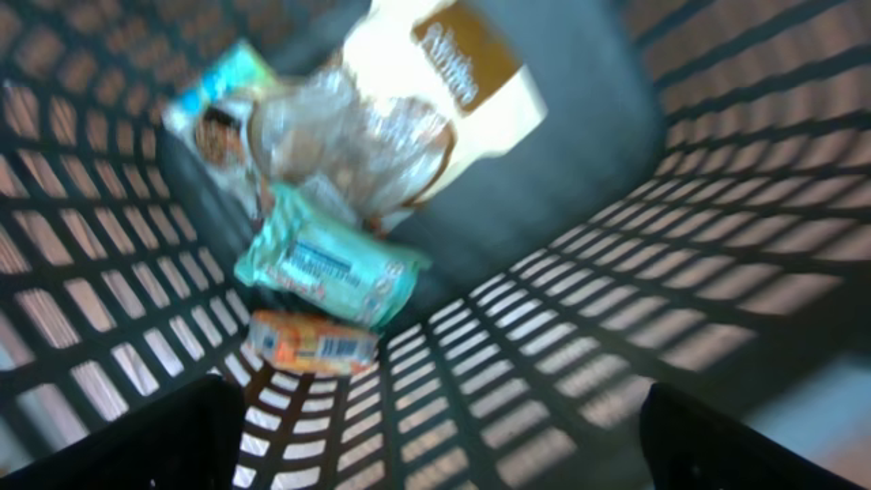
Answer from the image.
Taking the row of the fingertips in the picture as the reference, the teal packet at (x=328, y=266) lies above it.
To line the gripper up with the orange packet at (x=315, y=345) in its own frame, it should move 8.2 cm to the left and 11.8 cm down.
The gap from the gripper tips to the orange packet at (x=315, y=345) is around 22.0 cm.
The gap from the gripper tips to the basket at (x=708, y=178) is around 27.4 cm.
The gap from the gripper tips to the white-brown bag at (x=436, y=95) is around 25.4 cm.
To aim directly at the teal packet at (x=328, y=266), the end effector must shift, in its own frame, down.
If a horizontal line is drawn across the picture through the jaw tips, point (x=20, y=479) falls below it.
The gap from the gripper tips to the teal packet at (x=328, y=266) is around 22.7 cm.
